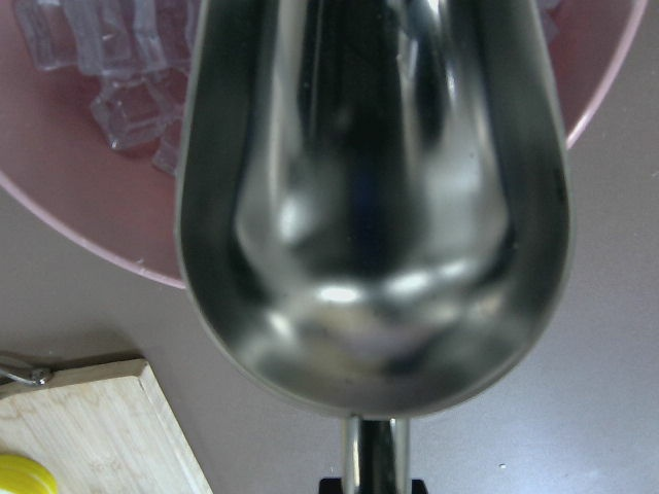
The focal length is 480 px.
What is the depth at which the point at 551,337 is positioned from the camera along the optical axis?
297 millimetres

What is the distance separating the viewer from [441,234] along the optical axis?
0.411ft

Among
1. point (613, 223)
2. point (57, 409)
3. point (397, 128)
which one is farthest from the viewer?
point (57, 409)

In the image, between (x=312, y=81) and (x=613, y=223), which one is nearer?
(x=312, y=81)

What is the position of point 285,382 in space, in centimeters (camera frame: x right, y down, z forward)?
(-1.2, 3.5, 12.2)

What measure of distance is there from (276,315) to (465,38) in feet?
0.295

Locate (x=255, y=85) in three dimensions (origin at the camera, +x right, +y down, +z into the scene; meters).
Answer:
(-0.020, -0.043, 0.128)

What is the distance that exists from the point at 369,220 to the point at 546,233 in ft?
0.194

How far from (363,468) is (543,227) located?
0.283 ft

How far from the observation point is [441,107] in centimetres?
12.6

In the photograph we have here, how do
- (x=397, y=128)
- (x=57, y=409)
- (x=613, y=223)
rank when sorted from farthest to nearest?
(x=57, y=409), (x=613, y=223), (x=397, y=128)

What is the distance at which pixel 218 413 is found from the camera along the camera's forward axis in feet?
1.051

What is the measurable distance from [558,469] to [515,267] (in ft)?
0.979

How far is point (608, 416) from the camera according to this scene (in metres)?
0.330

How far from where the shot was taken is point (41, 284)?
0.272 metres

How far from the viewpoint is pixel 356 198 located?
125 millimetres

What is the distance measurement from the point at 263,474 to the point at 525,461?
0.636 ft

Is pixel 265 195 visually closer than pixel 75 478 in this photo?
Yes

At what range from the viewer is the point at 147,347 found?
0.963 ft

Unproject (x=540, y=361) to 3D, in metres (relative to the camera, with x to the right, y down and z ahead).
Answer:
(0.135, 0.075, 0.306)

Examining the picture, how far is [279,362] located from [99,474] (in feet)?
0.900

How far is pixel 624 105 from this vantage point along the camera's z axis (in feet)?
0.758

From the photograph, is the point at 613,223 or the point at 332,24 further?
the point at 613,223
